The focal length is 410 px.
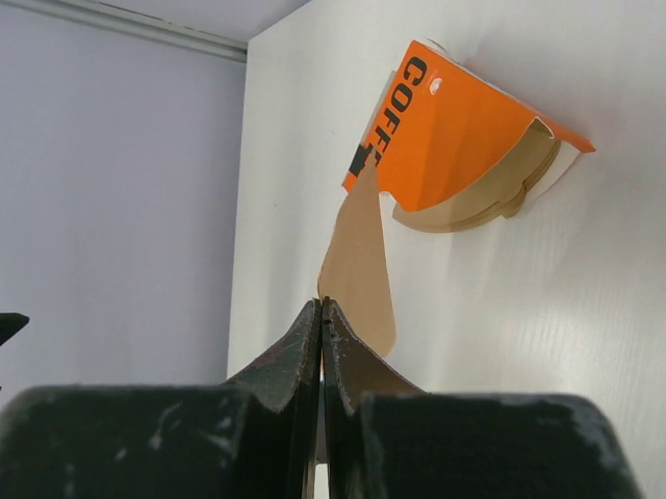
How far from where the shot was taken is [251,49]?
708 millimetres

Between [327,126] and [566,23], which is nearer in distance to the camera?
[566,23]

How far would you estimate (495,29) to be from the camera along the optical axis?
289 millimetres

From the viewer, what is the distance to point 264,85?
0.655 m

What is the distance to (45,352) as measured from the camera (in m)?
0.722

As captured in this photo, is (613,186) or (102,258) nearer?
(613,186)

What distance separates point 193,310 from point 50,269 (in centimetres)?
26.5

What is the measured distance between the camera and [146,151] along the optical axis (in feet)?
2.432

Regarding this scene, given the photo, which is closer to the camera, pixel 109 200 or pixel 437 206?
pixel 437 206

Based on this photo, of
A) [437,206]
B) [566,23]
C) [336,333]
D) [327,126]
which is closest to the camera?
[336,333]

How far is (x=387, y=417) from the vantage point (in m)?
0.032

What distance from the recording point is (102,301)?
2.475 ft

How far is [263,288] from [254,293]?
0.143 ft

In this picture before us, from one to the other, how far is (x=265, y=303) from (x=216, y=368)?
0.347m

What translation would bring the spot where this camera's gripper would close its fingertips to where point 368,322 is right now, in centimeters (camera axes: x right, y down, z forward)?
(2.1, 1.3, 4.4)

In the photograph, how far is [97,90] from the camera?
2.238 feet

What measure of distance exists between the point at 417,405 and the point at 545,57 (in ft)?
0.966

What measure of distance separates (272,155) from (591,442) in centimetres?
63.3

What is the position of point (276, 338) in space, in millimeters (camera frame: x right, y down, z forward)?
(-86, 130, 619)

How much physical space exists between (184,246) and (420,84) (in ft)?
2.141

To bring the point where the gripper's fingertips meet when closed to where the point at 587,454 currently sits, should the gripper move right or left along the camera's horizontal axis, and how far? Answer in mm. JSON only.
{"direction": "right", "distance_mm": 23}

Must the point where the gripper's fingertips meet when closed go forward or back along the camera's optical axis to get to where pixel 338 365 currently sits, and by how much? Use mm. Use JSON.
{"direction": "back", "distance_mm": 63}

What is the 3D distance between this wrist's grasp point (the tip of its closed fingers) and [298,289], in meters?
0.410

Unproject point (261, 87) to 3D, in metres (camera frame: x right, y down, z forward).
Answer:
(-0.117, -0.272, 0.668)

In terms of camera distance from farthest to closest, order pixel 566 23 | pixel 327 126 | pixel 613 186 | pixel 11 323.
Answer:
pixel 327 126 > pixel 11 323 > pixel 566 23 > pixel 613 186

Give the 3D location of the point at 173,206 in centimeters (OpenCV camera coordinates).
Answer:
(-30.9, -9.0, 78.7)

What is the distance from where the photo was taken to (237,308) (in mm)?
767
